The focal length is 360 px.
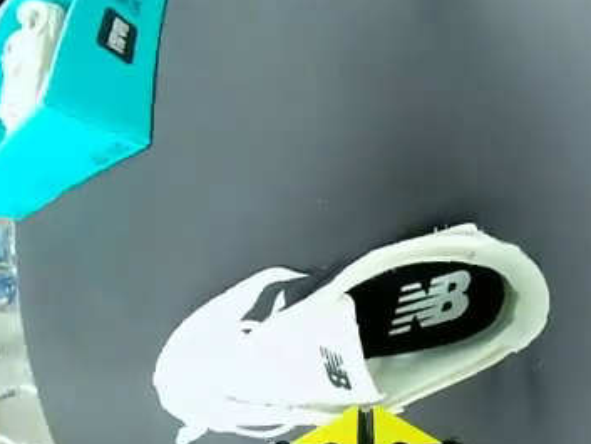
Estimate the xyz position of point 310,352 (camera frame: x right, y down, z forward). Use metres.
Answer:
(0.006, 0.060, 0.156)

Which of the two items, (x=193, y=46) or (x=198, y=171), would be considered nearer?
(x=198, y=171)

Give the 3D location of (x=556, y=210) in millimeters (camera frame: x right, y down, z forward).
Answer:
(199, -16, 219)

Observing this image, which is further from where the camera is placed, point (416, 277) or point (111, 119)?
point (111, 119)

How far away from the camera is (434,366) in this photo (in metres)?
0.178

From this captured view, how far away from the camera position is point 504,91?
0.244 m

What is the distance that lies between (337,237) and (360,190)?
41mm

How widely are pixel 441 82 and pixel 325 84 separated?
0.320ft

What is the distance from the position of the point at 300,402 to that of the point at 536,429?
0.209 meters

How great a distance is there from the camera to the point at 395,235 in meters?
0.257

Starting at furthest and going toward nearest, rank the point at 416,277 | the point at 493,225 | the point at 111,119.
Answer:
1. the point at 111,119
2. the point at 493,225
3. the point at 416,277

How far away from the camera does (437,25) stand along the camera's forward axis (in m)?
0.269

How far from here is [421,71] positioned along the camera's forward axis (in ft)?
0.878

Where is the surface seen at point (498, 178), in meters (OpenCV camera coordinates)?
(0.152, -0.038, 0.238)

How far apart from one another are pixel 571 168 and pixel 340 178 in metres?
0.191

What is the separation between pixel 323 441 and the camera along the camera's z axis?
0.079m

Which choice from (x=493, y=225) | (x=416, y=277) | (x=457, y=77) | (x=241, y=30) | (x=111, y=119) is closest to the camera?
(x=416, y=277)

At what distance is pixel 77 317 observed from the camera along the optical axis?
1.182 ft

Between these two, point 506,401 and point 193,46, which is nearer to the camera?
point 506,401

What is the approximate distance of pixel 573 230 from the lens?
21.3cm

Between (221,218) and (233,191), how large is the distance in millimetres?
25

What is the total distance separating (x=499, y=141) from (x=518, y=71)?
0.075 meters

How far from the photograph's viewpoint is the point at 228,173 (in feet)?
1.013
